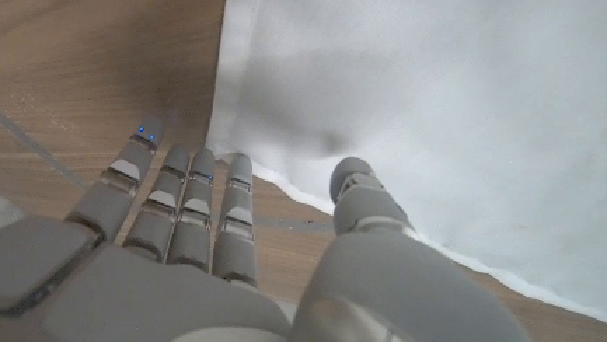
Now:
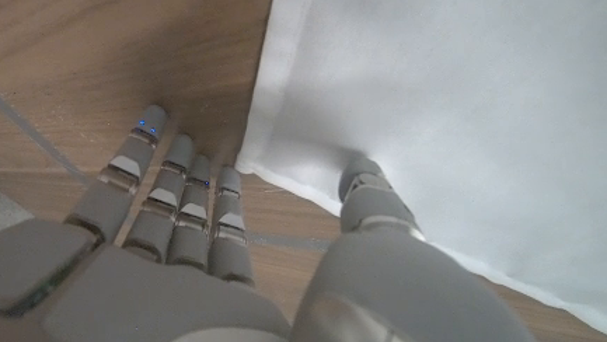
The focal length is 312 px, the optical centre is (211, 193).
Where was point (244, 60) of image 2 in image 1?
[204, 57]
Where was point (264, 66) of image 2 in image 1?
[222, 62]
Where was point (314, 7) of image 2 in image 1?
[262, 13]
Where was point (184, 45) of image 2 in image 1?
[148, 41]
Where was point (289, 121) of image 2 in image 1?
[248, 112]
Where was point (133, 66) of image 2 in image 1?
[101, 58]
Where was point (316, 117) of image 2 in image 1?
[271, 108]
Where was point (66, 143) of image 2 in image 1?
[38, 129]
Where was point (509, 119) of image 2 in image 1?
[429, 113]
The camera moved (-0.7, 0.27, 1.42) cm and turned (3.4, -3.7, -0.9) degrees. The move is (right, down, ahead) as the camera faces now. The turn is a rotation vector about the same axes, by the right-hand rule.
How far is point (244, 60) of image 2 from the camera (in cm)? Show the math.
Match in image 1: (204, 57)
Lens distortion: small, but non-square pixels can throw off triangulation
Estimated depth ≈ 13.1 cm
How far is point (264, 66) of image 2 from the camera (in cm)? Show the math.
Match in image 1: (222, 62)
Lens distortion: small, but non-square pixels can throw off triangulation
Estimated depth ≈ 12.9 cm
